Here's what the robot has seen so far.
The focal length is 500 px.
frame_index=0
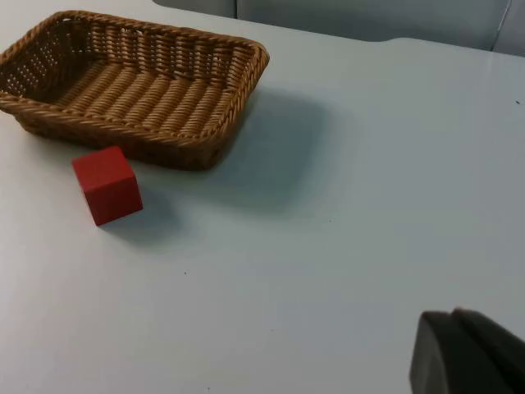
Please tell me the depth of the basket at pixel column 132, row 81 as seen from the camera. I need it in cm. 65.4
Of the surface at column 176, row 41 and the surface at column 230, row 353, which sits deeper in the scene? surface at column 176, row 41
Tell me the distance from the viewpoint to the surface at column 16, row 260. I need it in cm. 46.9
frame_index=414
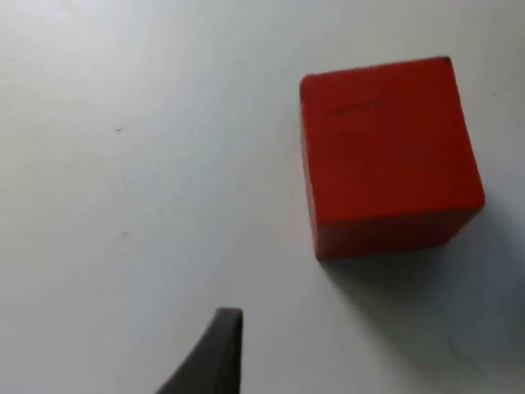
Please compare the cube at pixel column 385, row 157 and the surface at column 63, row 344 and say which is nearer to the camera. cube at pixel column 385, row 157
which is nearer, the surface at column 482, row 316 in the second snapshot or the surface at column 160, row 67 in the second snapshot surface at column 482, row 316 in the second snapshot
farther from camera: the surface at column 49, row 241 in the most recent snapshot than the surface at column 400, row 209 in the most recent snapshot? yes
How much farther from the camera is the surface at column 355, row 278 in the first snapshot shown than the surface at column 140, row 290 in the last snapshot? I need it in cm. 26.5
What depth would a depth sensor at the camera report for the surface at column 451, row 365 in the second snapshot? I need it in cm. 18.0
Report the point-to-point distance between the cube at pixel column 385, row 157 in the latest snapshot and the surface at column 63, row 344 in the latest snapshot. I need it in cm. 13.8
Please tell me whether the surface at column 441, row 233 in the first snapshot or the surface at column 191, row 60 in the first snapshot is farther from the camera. surface at column 191, row 60 in the first snapshot
